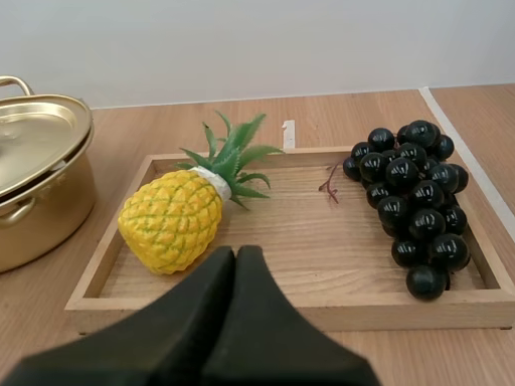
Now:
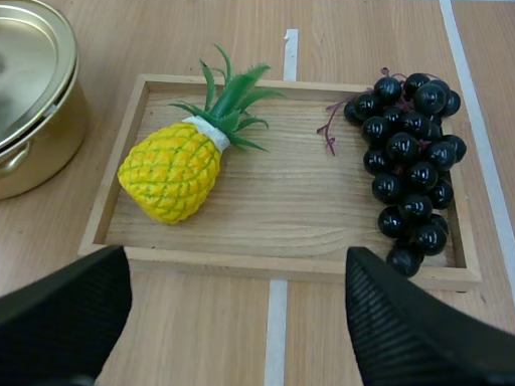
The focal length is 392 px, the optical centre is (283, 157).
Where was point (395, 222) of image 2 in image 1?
[410, 249]
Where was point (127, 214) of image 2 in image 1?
[124, 275]
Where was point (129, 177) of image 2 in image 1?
[128, 214]
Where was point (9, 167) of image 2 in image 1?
[11, 219]
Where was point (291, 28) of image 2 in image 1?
[288, 120]
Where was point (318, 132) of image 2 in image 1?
[320, 189]
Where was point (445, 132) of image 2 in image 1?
hidden
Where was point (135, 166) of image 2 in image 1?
[135, 203]
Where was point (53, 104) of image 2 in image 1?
[63, 160]
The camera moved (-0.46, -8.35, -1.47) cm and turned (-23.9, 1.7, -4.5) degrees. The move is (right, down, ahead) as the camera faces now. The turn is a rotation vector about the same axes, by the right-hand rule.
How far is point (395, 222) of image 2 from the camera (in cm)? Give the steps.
Same point in image 1: (410, 249)
Lens distortion: small
Without the rotation = (410, 249) rotated by (23.9, -1.7, 4.5) degrees = (394, 92)
Parallax in y = 92 - 222 = -130 px
Pixels from centre = 92 - 157 = -65 px
Depth = (focal length * move down - pixels from centre * move ahead) / parallax = (392 * (-8.35) - (-65) * (-1.47)) / (-130) = (-3273.2 - 95.55) / (-130) = -3368.75 / (-130) = 25.9 cm
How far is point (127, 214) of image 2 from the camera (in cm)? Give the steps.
Same point in image 1: (124, 275)
Lens distortion: small
Without the rotation = (124, 275) rotated by (23.9, -1.7, 4.5) degrees = (113, 95)
Parallax in y = 95 - 214 = -119 px
Pixels from centre = 95 - 157 = -62 px
Depth = (focal length * move down - pixels from centre * move ahead) / parallax = (392 * (-8.35) - (-62) * (-1.47)) / (-119) = (-3273.2 - 91.14) / (-119) = -3364.34 / (-119) = 28.3 cm
